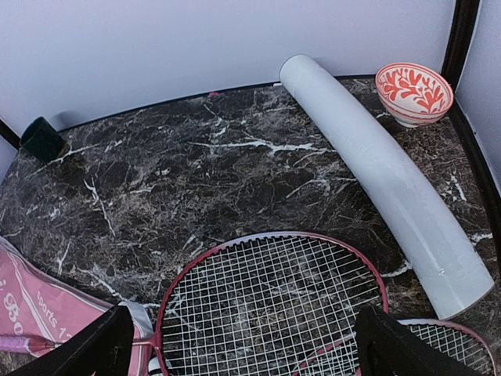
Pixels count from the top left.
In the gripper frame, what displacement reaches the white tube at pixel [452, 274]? 18.4 cm right, 5.8 cm down and 6.6 cm forward
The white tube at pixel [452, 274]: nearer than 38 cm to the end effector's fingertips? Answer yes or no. yes
